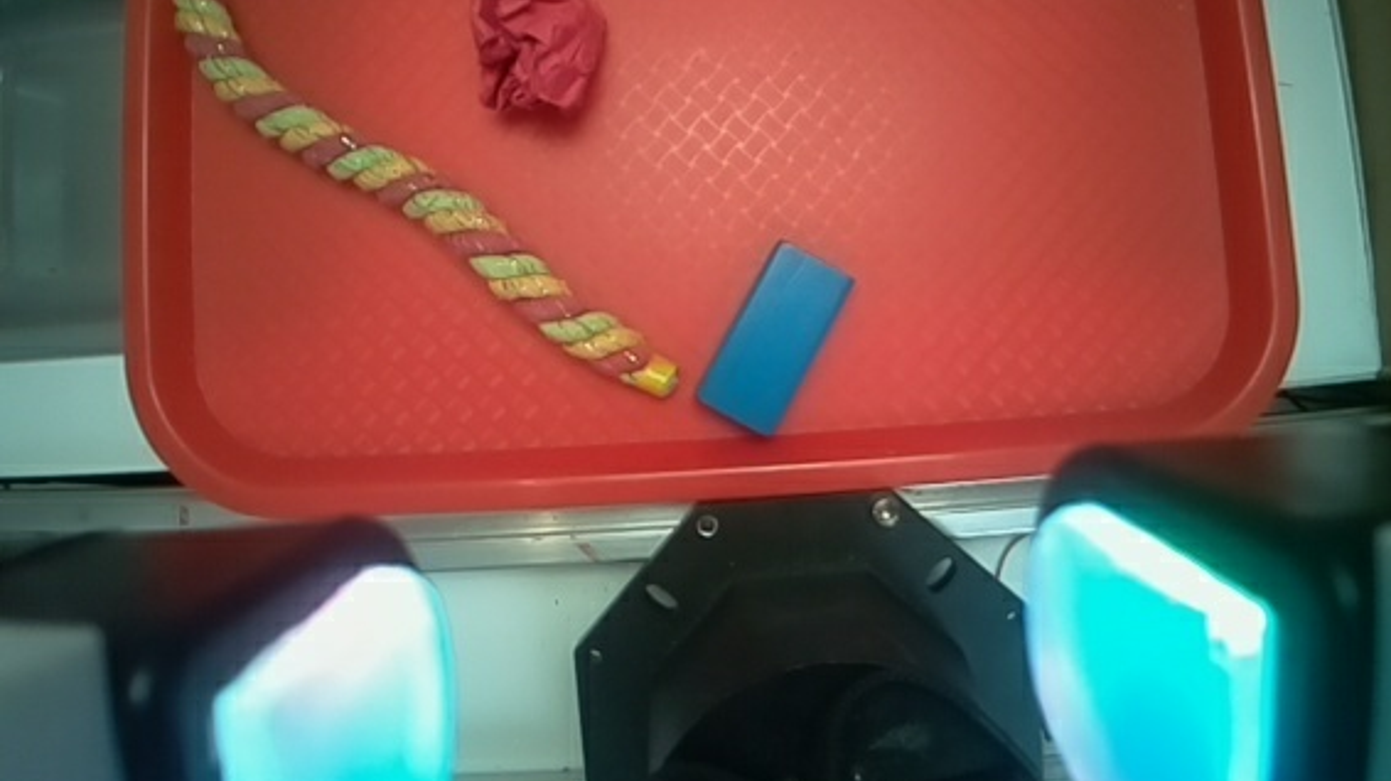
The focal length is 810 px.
Tap the dark red crumpled fabric ball on its side nearest the blue block seen at (775,337). Does it scoot right or left as the camera sees it?
left
In a mirror-image copy of this photo, is the dark red crumpled fabric ball to the right or left of the blue block seen at (775,337)?
right
